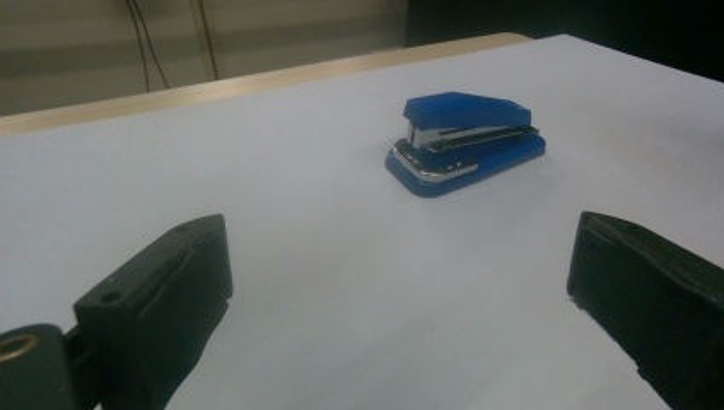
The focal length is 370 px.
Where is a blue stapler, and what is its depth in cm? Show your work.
Location: (473, 137)
Opposite edges: (386, 161), (525, 109)
Apparent span = sqrt((525 - 386)^2 + (161 - 109)^2) = 148 px
Physical span ≈ 11.8 cm
Distance = focal length * physical span / apparent span = 370 * 11.8 / 148 = 29.5 cm
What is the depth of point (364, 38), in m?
1.695
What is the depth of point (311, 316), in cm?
18.8
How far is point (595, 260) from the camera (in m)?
0.082
